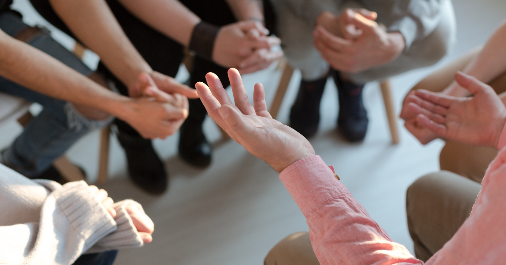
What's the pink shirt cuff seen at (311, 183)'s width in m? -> The pink shirt cuff seen at (311, 183): about 0.095 meters.
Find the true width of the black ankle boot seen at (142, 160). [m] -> About 0.087 meters.
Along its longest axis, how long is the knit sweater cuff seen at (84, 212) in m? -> Best guess, 0.098 meters.
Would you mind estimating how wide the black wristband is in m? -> I'd put it at 0.052 meters.
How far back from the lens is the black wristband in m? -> Roughly 0.853 meters from the viewpoint.
